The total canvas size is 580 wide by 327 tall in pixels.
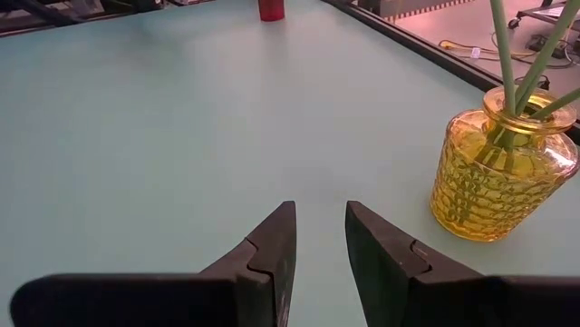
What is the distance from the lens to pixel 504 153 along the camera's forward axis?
0.171m

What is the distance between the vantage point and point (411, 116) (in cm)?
33.1

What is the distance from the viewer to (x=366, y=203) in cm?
24.7

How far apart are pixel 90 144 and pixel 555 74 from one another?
2573 mm

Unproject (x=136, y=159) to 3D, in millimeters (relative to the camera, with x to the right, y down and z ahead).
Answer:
(-166, -7, 308)

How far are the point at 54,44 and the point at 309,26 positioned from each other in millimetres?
483

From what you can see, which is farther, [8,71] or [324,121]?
[8,71]

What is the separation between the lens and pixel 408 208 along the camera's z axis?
241 millimetres

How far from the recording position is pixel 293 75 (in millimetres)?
418

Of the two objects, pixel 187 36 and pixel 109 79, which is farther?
pixel 187 36

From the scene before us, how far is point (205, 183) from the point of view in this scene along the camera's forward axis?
0.907ft

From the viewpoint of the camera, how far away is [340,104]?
359 mm

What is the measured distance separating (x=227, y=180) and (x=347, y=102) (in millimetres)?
179

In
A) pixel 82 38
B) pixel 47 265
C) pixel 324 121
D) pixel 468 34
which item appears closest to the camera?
pixel 47 265

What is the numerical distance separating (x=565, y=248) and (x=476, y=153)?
107 millimetres

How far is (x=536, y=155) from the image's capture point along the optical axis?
16.5 centimetres

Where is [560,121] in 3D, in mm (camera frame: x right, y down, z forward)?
(143, -24, 156)
